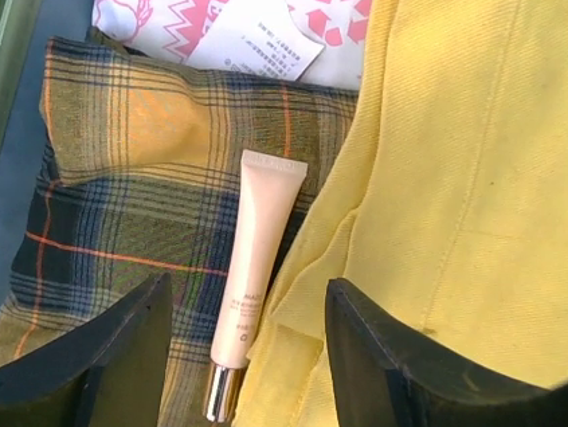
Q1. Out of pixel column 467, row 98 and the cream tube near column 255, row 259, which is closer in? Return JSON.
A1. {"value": "pixel column 467, row 98"}

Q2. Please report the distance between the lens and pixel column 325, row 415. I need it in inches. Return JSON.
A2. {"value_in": 8.6}

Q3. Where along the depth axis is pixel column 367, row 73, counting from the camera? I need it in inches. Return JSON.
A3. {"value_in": 7.6}

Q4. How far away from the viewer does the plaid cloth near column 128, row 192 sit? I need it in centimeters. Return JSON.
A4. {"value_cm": 23.7}

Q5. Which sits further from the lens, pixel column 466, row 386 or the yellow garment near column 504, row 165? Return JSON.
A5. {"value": "yellow garment near column 504, row 165"}

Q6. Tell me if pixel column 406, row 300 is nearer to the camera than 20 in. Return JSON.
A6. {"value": true}

